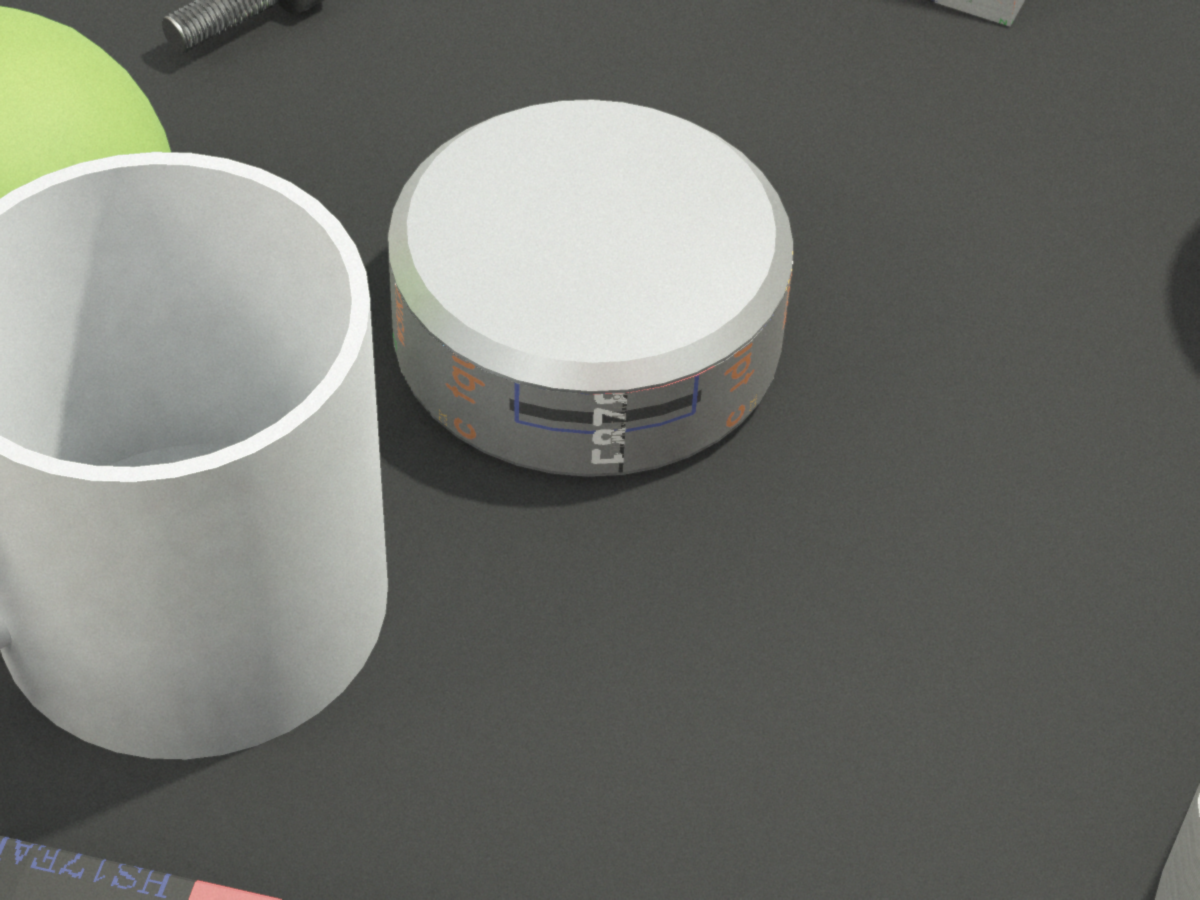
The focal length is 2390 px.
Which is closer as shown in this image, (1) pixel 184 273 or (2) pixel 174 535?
(2) pixel 174 535

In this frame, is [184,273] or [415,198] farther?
[415,198]

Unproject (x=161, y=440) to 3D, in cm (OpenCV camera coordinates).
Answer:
(-9.1, -0.2, 49.5)

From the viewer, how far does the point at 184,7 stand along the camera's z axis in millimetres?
574

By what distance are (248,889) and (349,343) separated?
0.342 ft

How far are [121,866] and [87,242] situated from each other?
0.120 m

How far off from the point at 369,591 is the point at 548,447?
54 mm

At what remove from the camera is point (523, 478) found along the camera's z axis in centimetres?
50.0

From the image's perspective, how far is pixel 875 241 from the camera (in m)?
0.548

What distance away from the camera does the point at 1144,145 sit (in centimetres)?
57.1

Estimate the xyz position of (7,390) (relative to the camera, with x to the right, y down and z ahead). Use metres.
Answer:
(-0.112, -0.011, 0.454)

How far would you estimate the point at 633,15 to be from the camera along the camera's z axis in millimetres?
596

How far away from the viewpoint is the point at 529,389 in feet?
1.566

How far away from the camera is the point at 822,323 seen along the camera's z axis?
1.742ft

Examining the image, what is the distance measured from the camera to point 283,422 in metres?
0.398

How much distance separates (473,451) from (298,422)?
109mm

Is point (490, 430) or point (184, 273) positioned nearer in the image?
point (184, 273)
